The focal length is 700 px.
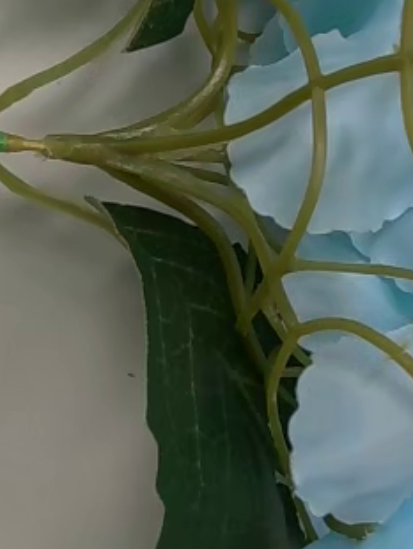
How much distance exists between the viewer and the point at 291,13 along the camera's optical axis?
111 millimetres

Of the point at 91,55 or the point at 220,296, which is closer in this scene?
the point at 220,296

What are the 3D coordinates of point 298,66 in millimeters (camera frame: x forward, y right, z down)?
(107, 13, -31)

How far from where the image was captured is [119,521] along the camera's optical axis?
0.137m

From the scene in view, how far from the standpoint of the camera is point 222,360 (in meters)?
0.101

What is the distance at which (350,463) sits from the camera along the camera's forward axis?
0.084 metres

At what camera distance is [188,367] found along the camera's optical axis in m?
0.096

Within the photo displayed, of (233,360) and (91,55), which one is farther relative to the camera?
(91,55)

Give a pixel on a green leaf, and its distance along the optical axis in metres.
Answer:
(206,489), 0.091 metres

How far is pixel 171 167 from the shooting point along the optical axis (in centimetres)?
11.2

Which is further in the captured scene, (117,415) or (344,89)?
(117,415)

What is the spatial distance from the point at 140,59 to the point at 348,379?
78mm

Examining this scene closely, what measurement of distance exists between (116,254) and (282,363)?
0.047 m

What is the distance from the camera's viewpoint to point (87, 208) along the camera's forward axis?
13.1 cm

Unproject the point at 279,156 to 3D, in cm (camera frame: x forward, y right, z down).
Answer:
(10.5, 1.1, -1.7)

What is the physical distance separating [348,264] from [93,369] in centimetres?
5.6

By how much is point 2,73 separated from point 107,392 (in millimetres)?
63

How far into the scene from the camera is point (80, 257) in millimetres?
132
